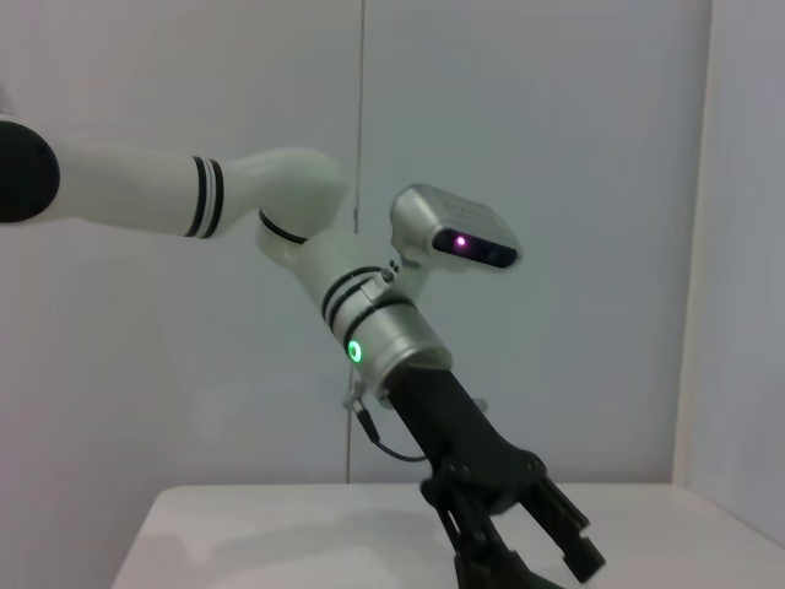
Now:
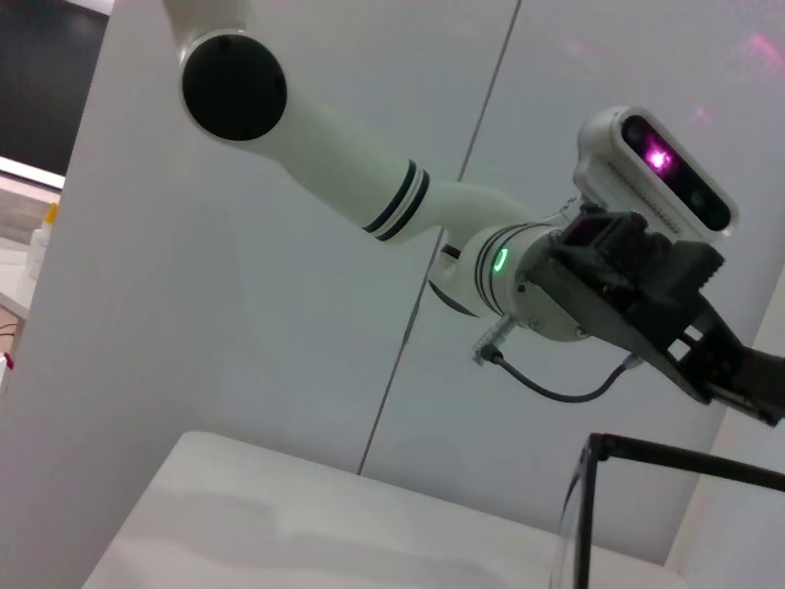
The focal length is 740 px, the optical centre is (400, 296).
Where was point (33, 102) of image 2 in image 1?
out of view
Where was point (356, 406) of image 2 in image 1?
[324, 417]
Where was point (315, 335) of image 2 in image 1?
[262, 359]
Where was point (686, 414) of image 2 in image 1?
[650, 329]
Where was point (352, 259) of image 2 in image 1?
[276, 274]
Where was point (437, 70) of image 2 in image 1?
[301, 63]
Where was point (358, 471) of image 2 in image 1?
[346, 479]
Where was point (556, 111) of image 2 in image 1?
[431, 69]
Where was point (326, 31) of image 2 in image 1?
[179, 56]
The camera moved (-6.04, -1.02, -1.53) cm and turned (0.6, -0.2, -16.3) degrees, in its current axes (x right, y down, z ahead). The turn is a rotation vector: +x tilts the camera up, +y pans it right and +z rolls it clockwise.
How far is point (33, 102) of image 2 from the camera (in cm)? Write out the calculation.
In image 1: out of view, so can't triangulate
Estimated depth: about 294.1 cm
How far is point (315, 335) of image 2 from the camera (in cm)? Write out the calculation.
In image 1: (262, 359)
Lens distortion: small
With the camera's turn undone = (262, 359) rotated by (-0.6, 0.2, 16.3) degrees = (251, 326)
Parallax in x = 251 - 315 = -64 px
Pixels from centre = 251 - 400 = -149 px
Depth = (focal length * move right - pixels from centre * move ahead) / parallax = (740 * (-6.04) - (-149) * (-1.53)) / (-64) = (-4469.6 - 227.97) / (-64) = -4697.57 / (-64) = 73.4 cm
